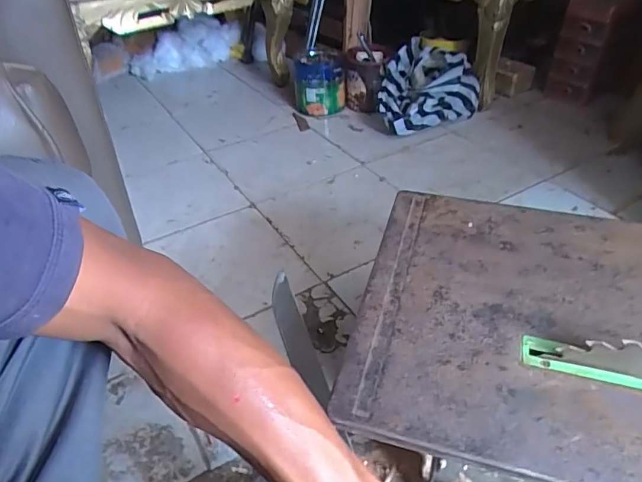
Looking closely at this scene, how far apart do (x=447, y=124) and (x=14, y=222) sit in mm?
1176

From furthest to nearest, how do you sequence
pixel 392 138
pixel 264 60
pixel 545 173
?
pixel 264 60, pixel 392 138, pixel 545 173

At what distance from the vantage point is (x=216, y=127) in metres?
1.327

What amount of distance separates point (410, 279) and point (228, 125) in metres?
0.993

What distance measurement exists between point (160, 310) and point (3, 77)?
0.359 metres

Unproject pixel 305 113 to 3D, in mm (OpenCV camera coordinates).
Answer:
(-45, -372, 1354)

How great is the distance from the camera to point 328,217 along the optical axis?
3.202ft

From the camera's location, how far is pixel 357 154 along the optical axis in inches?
46.41

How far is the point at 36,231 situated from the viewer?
248mm

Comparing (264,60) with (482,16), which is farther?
(264,60)

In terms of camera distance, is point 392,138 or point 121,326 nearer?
point 121,326

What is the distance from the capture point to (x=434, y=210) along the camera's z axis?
57.2cm

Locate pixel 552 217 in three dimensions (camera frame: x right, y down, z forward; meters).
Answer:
(0.277, -0.029, 0.554)

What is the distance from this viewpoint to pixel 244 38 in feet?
5.166

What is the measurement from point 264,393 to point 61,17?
1.696 feet

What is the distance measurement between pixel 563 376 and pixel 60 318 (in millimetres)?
388

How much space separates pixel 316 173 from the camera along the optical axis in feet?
3.653

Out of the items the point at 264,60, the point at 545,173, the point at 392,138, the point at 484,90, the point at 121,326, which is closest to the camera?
the point at 121,326

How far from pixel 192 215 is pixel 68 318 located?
774mm

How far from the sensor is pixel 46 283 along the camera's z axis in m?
0.250

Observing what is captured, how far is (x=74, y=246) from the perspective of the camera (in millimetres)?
267

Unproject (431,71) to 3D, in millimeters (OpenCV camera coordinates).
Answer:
(304, -465, 1277)

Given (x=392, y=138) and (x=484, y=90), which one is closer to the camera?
(x=392, y=138)
